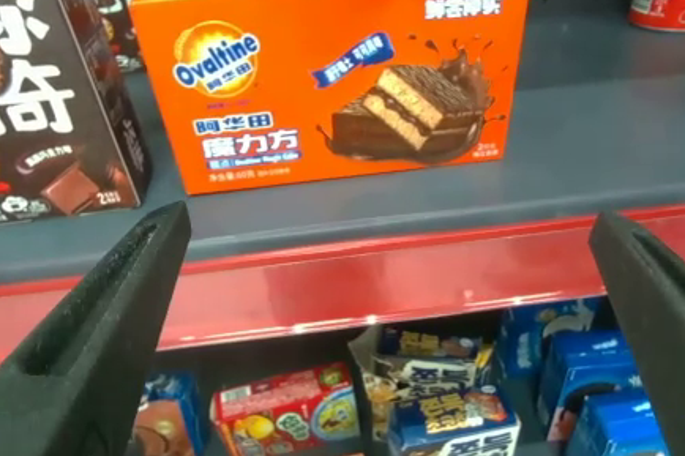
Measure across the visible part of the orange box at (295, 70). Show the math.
Physical size ~ 17.3 cm
Edges: (154, 87), (519, 44)
Size in pixels = sqrt((519 - 154)**2 + (87 - 44)**2) = 368 px
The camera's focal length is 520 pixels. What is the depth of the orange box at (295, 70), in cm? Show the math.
Distance = focal length * physical size / size in pixels = 520 * 17.3 / 368 = 24.4 cm
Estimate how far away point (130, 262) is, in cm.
10.3
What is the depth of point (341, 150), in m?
0.274
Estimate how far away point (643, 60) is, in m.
0.392
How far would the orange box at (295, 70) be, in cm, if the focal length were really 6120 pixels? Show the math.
Distance = focal length * physical size / size in pixels = 6120 * 17.3 / 368 = 287.7 cm
